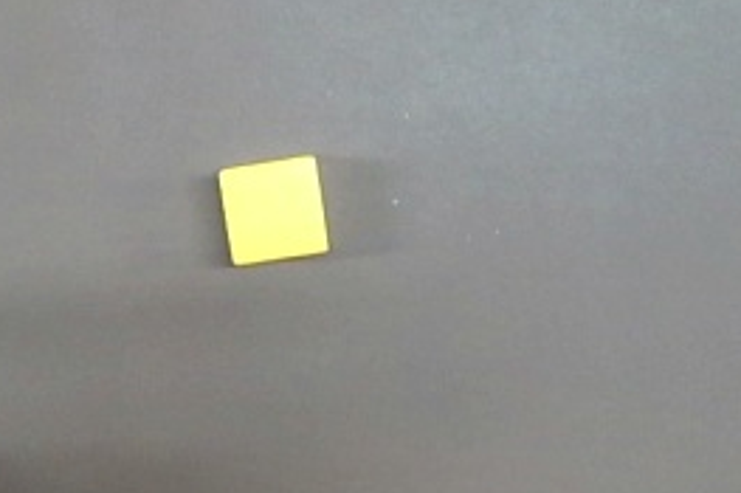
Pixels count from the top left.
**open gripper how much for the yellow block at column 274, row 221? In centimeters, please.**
4.9

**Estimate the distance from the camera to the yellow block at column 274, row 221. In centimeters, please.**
56.2

